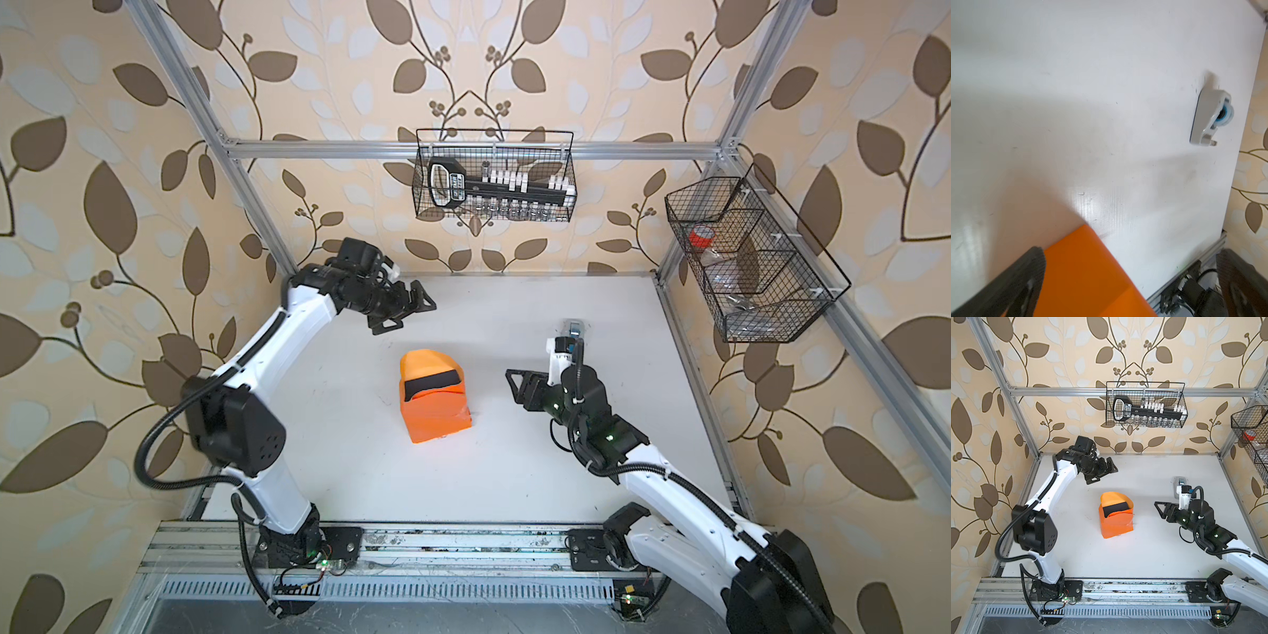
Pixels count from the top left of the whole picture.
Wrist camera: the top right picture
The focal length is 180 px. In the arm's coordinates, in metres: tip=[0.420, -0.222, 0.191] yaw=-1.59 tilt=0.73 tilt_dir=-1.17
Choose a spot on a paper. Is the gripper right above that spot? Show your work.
Paper: at (1088, 274)
Going straight down, the gripper lands at: (1044, 180)
Error right in the image ≈ 0.018 m
Error up in the image ≈ -0.087 m
Image right, in the arm's axes = (cos(yaw), sin(yaw)) = (cos(-1.59), sin(-1.59)) = (-0.019, -1.000)
Image up, in the arm's axes = (-sin(yaw), cos(yaw)) = (1.000, -0.019)
Move = error right * image right + error up * image up = 0.018 * (-0.019, -1.000) + (-0.087) * (1.000, -0.019) = (-0.087, -0.016) m
New position = tip + move = (0.420, -0.222) + (-0.087, -0.016) = (0.333, -0.238) m
Distance to move = sqrt((-0.087)^2 + (-0.016)^2) = 0.088 m
Lined up (within 0.02 m)? 0.088 >= 0.02, so no
